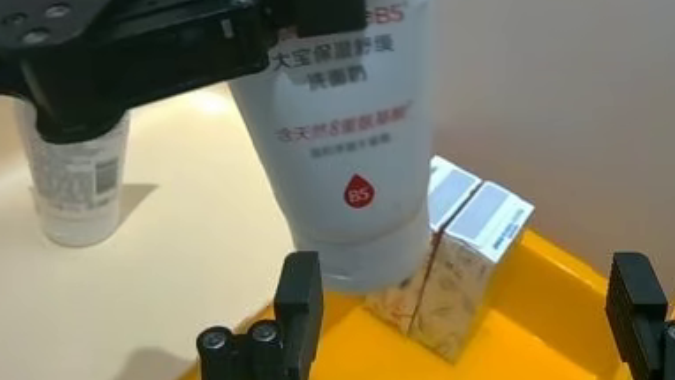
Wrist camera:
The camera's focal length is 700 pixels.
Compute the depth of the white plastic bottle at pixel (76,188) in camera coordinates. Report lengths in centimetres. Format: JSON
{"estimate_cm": 41.9}
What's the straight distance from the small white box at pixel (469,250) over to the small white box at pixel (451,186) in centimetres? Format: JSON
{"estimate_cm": 5.1}
